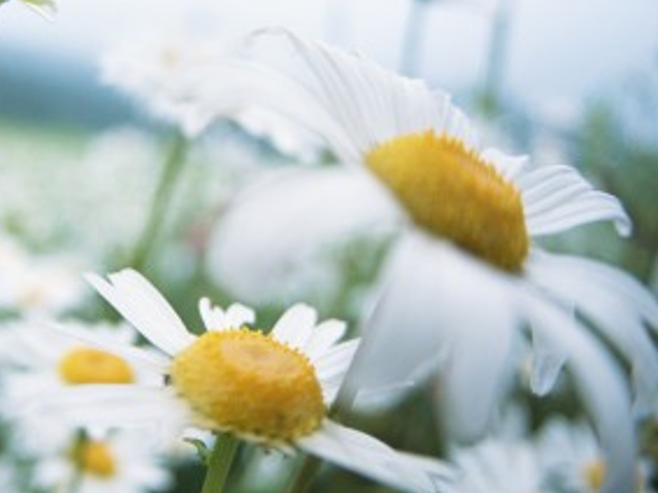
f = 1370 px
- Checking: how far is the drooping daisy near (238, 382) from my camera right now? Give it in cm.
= 14.8
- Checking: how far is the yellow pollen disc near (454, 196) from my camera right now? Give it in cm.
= 13.7
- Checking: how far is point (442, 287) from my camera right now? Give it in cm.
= 12.7
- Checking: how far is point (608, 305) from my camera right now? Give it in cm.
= 14.1
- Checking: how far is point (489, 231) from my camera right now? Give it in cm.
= 13.8
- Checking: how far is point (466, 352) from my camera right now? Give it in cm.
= 12.4
